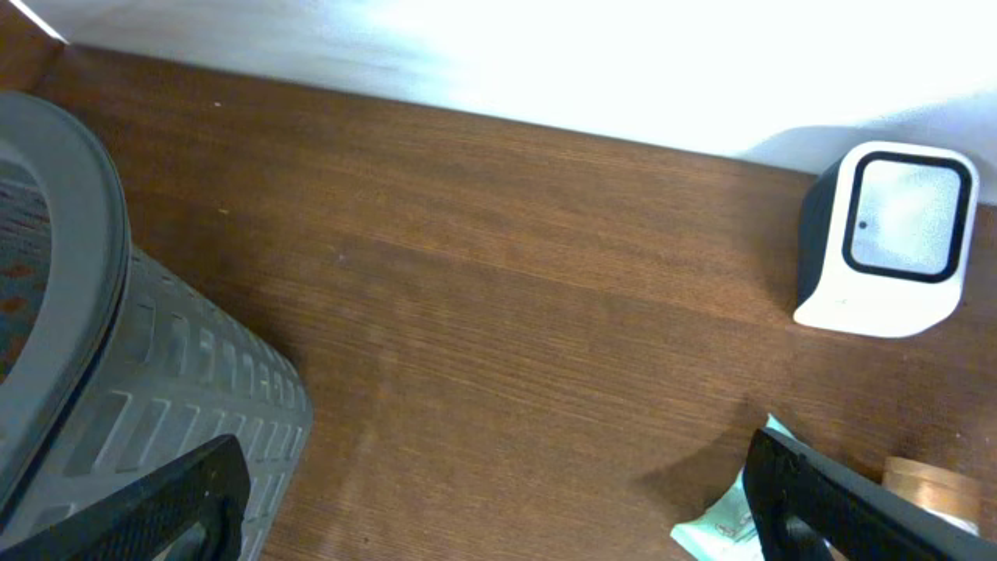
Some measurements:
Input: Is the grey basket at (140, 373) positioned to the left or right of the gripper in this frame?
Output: left
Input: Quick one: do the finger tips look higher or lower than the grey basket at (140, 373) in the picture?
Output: lower
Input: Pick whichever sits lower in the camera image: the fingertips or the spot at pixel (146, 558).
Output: the spot at pixel (146, 558)
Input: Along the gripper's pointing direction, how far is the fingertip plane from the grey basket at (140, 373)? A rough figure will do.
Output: 8cm
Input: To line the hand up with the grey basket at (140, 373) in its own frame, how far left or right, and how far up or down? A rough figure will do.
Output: 13cm left and 4cm down
